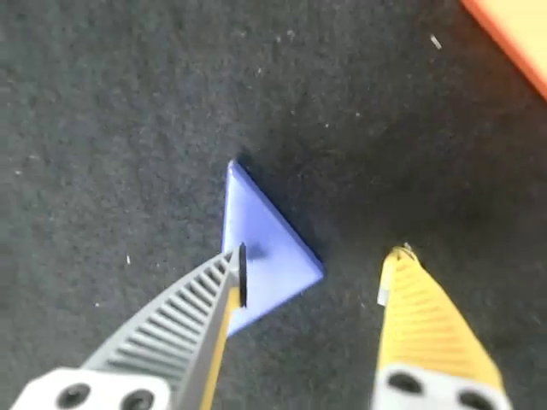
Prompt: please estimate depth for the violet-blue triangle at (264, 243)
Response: It's roughly 4.9 inches from the lens.

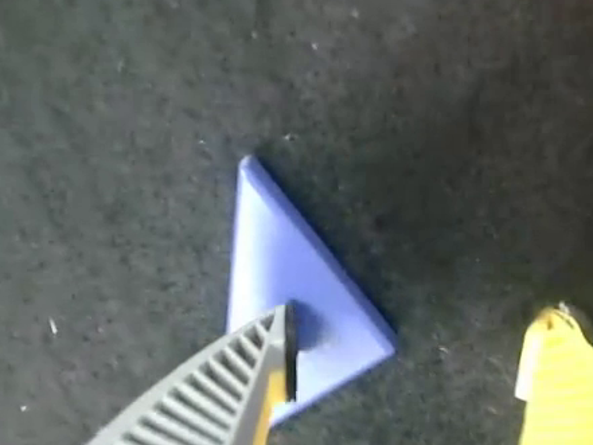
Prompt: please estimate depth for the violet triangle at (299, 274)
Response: It's roughly 4.7 inches from the lens.

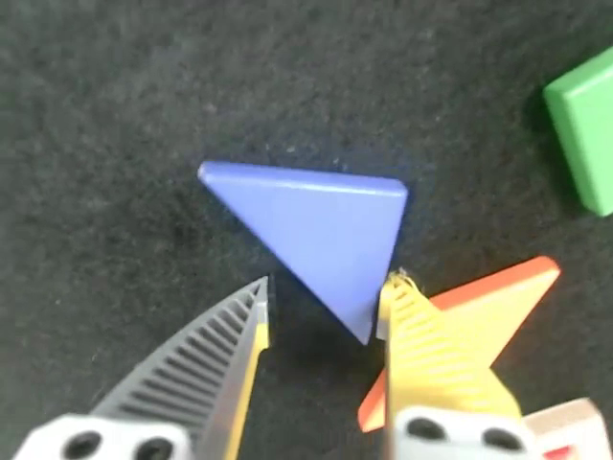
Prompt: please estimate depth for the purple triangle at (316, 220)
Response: It's roughly 4.0 inches from the lens.

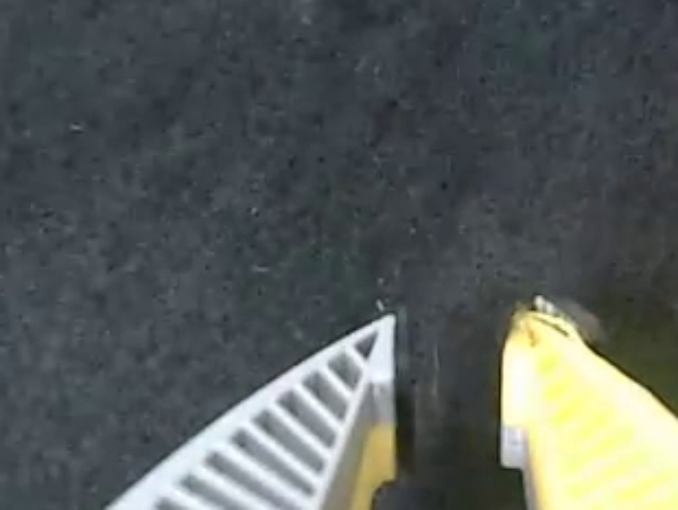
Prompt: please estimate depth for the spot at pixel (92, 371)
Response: It's roughly 5.7 inches from the lens.

